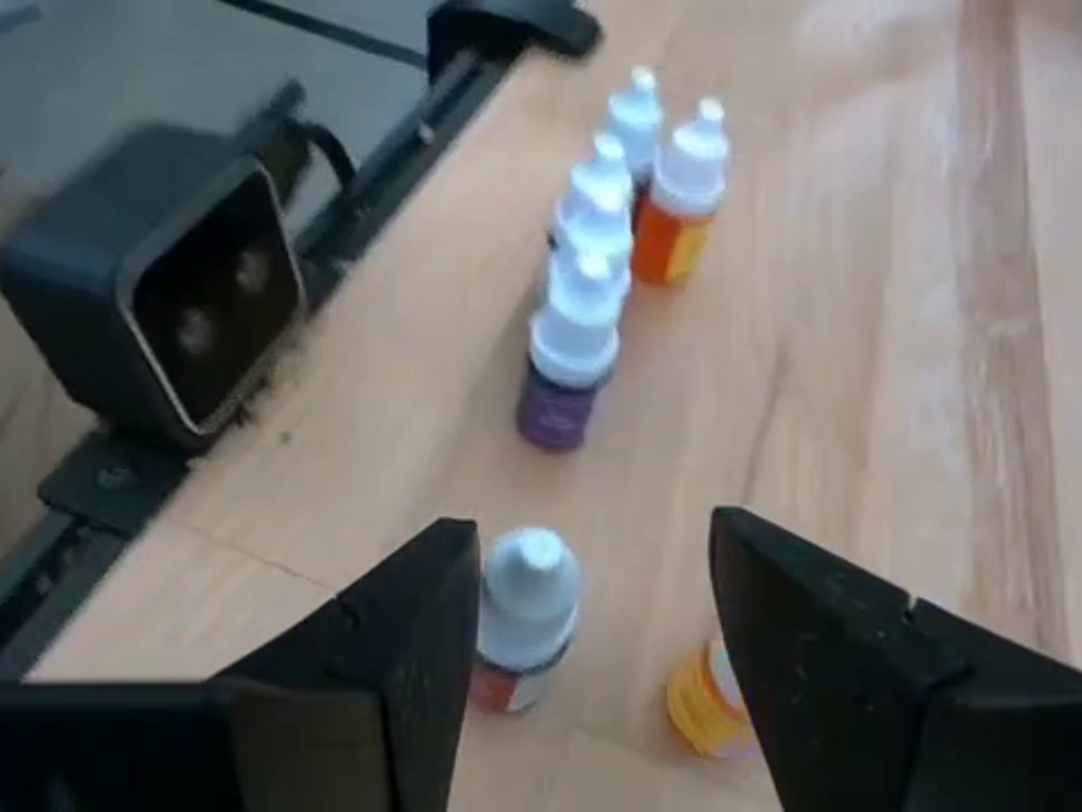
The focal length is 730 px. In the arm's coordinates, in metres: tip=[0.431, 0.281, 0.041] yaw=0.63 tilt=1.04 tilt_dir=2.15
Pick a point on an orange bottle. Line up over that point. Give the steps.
Orange bottle: pixel (702, 700)
Spot straight below the gripper: (564, 636)
Offset right in the image ≈ 0.022 m
Offset up in the image ≈ -0.016 m
Image right, in the arm's axes = (cos(yaw), sin(yaw)) = (cos(0.63), sin(0.63)) = (0.808, 0.589)
Image up, in the arm's axes = (-sin(yaw), cos(yaw)) = (-0.589, 0.808)
Move = offset right × image right + offset up × image up = 0.022 × (0.808, 0.589) + (-0.016) × (-0.589, 0.808) = (0.027, 0.000) m
Goal = tip + move = (0.431, 0.281) + (0.027, 0.000) = (0.458, 0.281) m
Distance to move = √(0.027² + 0.000²) = 0.027 m
Lined up to begin with (within 0.02 m)? 0.027 ≥ 0.02, so no
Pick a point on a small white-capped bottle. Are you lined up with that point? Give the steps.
Small white-capped bottle: pixel (524, 614)
Spot straight below the gripper: (564, 636)
Offset right in the image ≈ -0.010 m
Offset up in the image ≈ -0.011 m, after correcting for the viewing angle (in raw pixels, the point is above the landing spot)
Image right, in the arm's axes = (cos(yaw), sin(yaw)) = (cos(0.63), sin(0.63)) = (0.808, 0.589)
Image up, in the arm's axes = (-sin(yaw), cos(yaw)) = (-0.589, 0.808)
Move = offset right × image right + offset up × image up = -0.010 × (0.808, 0.589) + (-0.011) × (-0.589, 0.808) = (-0.002, -0.015) m
Goal = tip + move = (0.431, 0.281) + (-0.002, -0.015) = (0.429, 0.266) m
Distance to move = √((-0.002)² + (-0.015)²) = 0.015 m
Lined up (within 0.02 m)? 0.015 < 0.02, so yes
